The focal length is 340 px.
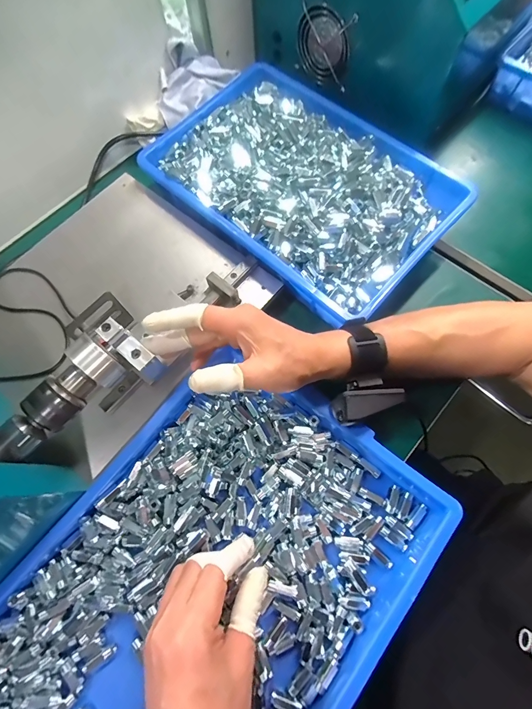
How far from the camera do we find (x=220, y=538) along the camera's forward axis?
343 mm

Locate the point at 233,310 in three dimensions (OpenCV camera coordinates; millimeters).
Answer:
(-28, -37, 292)

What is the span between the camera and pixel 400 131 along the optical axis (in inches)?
21.54

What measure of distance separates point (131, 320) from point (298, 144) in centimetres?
30.7

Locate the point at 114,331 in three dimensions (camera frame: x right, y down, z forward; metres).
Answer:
(-0.144, -0.022, 0.326)

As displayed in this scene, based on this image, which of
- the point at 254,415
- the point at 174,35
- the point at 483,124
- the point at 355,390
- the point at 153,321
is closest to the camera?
the point at 153,321

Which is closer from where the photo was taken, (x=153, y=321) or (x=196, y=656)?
(x=196, y=656)

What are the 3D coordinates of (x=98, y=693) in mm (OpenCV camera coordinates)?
(-150, 303, 307)

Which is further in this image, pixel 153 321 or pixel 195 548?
pixel 195 548

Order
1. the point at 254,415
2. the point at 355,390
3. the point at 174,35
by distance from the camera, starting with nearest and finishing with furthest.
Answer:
the point at 355,390
the point at 254,415
the point at 174,35

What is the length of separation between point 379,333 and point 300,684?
323 millimetres

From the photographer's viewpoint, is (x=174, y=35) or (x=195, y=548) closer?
(x=195, y=548)

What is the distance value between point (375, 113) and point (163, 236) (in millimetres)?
395

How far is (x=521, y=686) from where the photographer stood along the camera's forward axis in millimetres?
200

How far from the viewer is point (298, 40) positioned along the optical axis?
47.3cm

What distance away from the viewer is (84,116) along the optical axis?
46.8 cm

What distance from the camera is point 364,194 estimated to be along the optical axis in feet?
1.367

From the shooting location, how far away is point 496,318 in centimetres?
32.6

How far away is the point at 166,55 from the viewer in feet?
1.537

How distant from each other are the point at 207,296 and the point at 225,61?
41.0 cm

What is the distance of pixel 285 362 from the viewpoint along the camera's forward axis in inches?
11.48

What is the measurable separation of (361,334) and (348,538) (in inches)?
7.86

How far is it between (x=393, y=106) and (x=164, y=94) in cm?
33.9
